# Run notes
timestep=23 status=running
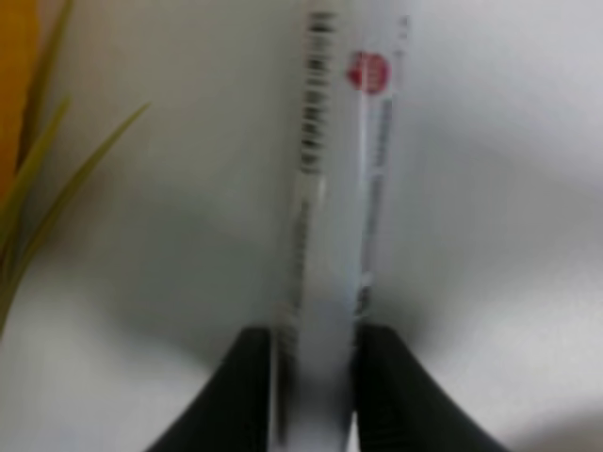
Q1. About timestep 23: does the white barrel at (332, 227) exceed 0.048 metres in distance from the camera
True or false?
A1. True.

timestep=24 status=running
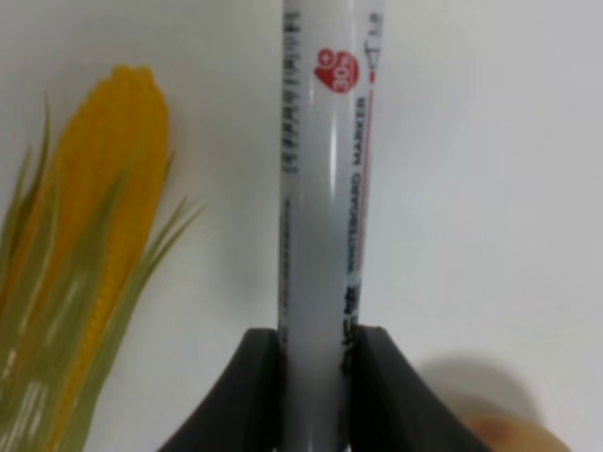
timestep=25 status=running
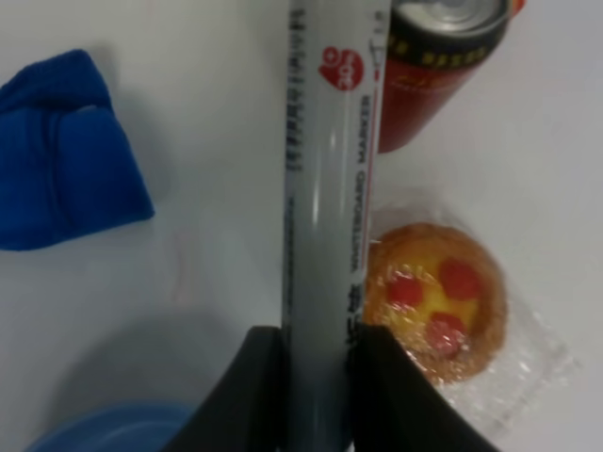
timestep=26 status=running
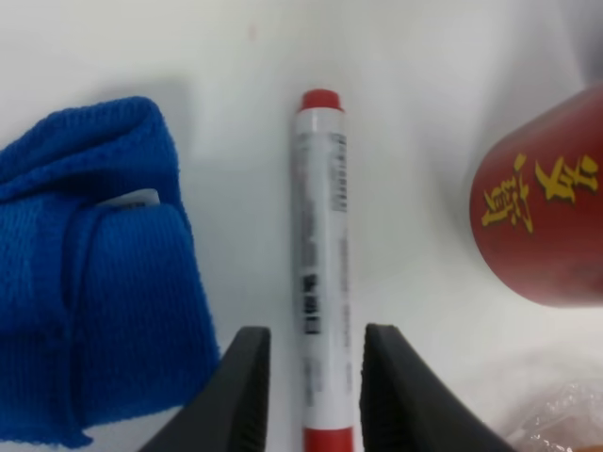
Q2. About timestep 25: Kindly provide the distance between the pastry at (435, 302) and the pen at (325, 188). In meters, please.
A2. 0.169 metres.

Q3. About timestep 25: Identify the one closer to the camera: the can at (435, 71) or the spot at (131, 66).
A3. The can at (435, 71).

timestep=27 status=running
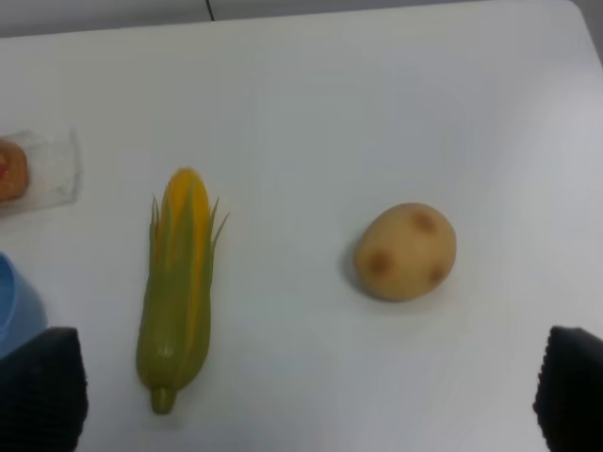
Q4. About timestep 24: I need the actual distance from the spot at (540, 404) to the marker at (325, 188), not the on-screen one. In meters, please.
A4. 0.191 metres.

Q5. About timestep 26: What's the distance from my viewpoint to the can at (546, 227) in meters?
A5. 0.154 metres.

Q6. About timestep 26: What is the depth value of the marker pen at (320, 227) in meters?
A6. 0.178 metres.

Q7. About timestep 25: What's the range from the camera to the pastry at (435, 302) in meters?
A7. 0.250 metres.

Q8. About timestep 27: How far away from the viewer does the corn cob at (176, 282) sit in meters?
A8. 0.402 metres.

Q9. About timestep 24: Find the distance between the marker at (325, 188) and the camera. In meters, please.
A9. 0.091 metres.

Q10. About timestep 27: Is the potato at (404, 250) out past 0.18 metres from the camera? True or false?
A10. True.

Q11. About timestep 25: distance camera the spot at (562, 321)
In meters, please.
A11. 0.298 metres.

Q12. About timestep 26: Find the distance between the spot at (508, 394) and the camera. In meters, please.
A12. 0.191 metres.

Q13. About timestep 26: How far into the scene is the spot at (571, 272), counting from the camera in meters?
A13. 0.155 metres.

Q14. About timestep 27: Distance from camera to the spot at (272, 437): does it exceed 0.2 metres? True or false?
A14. True.

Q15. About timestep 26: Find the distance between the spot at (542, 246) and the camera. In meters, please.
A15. 0.160 metres.

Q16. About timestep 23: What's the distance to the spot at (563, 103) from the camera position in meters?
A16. 0.104 metres.

